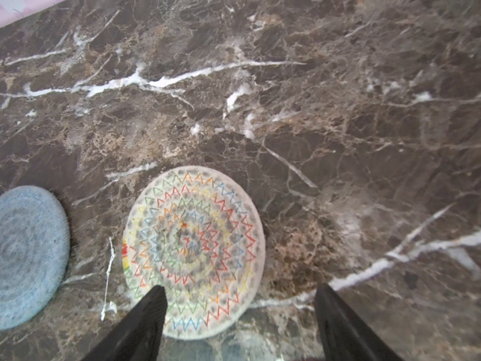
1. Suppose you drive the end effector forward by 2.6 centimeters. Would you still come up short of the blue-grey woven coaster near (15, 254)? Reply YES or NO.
YES.
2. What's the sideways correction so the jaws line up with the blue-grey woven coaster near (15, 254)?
Left 18.2 centimeters.
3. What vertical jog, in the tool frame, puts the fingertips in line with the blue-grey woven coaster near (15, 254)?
Down 3.9 centimeters.
